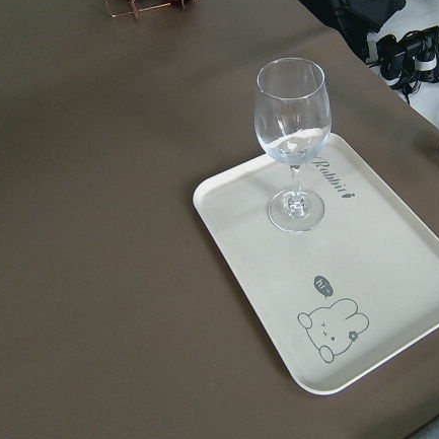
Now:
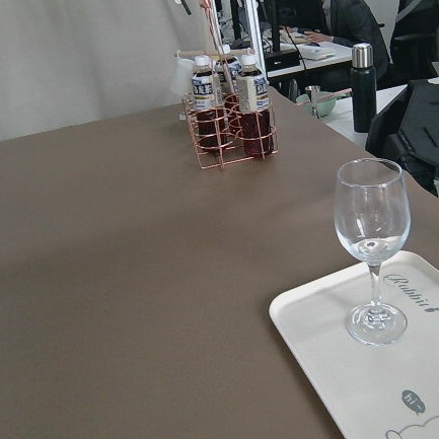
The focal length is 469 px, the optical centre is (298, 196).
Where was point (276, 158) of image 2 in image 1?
[198, 5]
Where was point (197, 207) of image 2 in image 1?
[110, 69]
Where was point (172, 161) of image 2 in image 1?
[77, 4]
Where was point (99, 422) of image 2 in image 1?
[33, 313]
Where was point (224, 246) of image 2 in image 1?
[144, 121]
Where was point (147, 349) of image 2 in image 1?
[72, 238]
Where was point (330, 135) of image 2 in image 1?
out of view
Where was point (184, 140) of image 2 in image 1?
out of view
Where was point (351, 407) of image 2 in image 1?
[268, 292]
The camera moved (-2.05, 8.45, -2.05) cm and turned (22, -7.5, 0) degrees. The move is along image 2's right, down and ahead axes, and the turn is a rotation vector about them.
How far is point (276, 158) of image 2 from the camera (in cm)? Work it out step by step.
Same point in image 1: (198, 5)
Lens distortion: small
With the camera's turn undone = (198, 5) rotated by (-22, 7.5, 0) degrees = (266, 197)
Parallax in y = 197 - 158 = 39 px
Pixels from centre = 197 - 196 = 1 px
Depth = (focal length * move down - pixels from centre * move ahead) / parallax = (469 * 8.45 - 1 * (-2.05)) / 39 = (3963.05 - (-2.05)) / 39 = 3965.1 / 39 = 101.7 cm
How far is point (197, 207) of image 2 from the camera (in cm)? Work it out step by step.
Same point in image 1: (110, 69)
Lens distortion: small
With the camera's turn undone = (110, 69) rotated by (-22, 7.5, 0) degrees = (183, 254)
Parallax in y = 254 - 207 = 47 px
Pixels from centre = 254 - 196 = 58 px
Depth = (focal length * move down - pixels from centre * move ahead) / parallax = (469 * 8.45 - 58 * (-2.05)) / 47 = (3963.05 - (-118.9)) / 47 = 4081.95 / 47 = 86.8 cm
